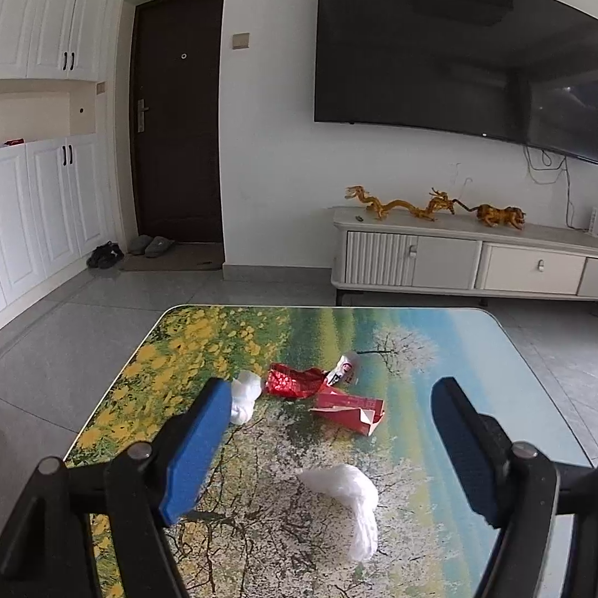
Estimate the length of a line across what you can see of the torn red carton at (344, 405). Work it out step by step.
Real span ≈ 7.4 cm
Edges: (316, 394), (380, 420)
Apparent span = √((380 - 316)² + (420 - 394)²) = 69 px
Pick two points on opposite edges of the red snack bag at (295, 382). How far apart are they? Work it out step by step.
Real span ≈ 6.7 cm
Edges: (266, 379), (322, 385)
Apparent span = √((322 - 266)² + (385 - 379)²) = 56 px
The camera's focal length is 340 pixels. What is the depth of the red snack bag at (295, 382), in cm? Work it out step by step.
Depth = focal length · real span / apparent span = 340 · 6.7 / 56 = 40.7 cm
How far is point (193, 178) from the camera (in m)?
2.167
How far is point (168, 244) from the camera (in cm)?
220.8
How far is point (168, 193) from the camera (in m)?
2.237
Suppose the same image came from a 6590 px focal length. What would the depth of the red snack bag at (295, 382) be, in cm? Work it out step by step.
Depth = focal length · real span / apparent span = 6590 · 6.7 / 56 = 788.4 cm
